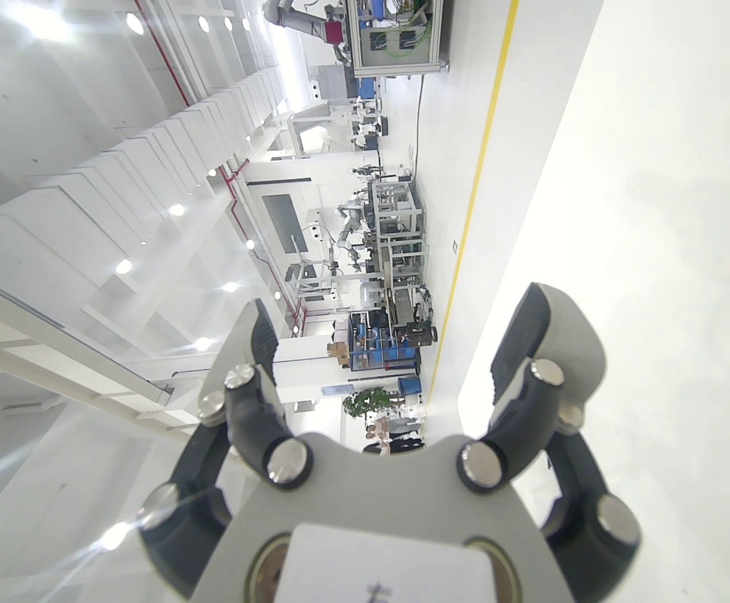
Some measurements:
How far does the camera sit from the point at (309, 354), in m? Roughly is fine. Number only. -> 5.76
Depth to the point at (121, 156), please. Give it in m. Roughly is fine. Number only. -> 3.01
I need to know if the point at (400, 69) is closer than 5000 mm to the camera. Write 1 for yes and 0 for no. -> 1
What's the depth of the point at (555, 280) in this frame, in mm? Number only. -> 321
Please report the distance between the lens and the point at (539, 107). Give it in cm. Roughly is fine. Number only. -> 137
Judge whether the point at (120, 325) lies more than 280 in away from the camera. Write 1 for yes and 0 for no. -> 0
